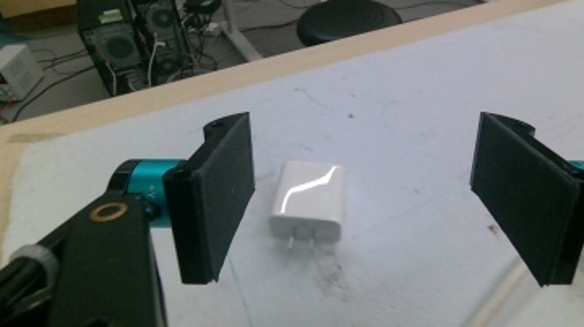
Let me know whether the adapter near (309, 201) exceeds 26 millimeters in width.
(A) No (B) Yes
B
